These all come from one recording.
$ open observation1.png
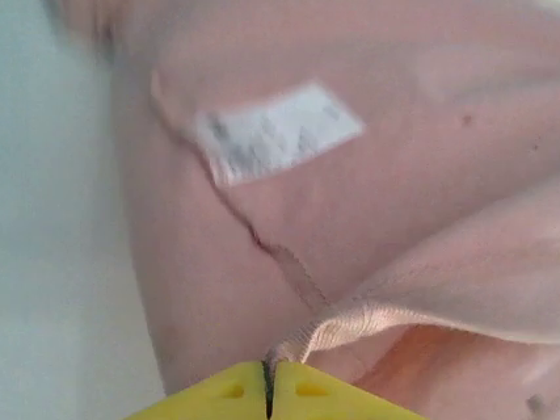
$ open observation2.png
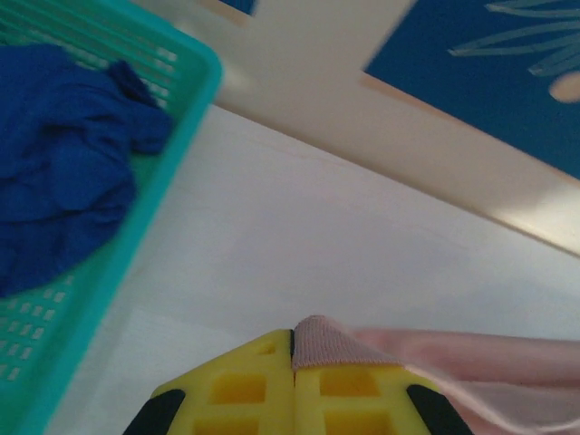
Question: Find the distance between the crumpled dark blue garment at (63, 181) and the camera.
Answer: 11.7 in

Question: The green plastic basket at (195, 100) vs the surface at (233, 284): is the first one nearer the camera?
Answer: yep

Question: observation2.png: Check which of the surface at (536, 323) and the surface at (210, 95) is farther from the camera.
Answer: the surface at (536, 323)

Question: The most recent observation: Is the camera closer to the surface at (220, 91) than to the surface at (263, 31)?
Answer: nope

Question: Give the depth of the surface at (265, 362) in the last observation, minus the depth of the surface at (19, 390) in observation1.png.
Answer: -7.3 in

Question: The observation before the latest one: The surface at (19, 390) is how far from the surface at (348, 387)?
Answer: 9.4 in

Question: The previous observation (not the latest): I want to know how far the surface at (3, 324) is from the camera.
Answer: 10.6 in

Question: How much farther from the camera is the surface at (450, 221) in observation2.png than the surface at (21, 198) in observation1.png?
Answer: 8.5 in

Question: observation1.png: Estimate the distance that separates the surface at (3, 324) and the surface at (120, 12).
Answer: 9.4 in

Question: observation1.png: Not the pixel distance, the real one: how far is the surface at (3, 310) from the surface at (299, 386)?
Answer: 9.6 in

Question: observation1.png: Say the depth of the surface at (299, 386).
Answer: 3.3 in

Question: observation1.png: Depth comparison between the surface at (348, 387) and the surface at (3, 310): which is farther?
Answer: the surface at (3, 310)

